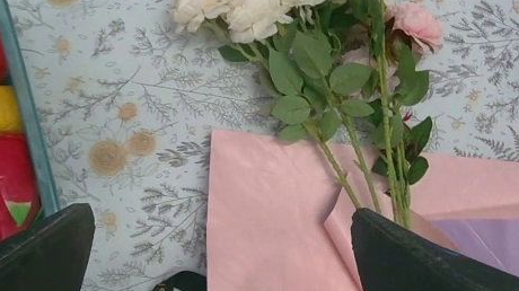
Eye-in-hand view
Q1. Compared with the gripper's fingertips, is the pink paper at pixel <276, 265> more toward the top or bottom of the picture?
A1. bottom

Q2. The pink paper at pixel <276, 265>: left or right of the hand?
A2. right

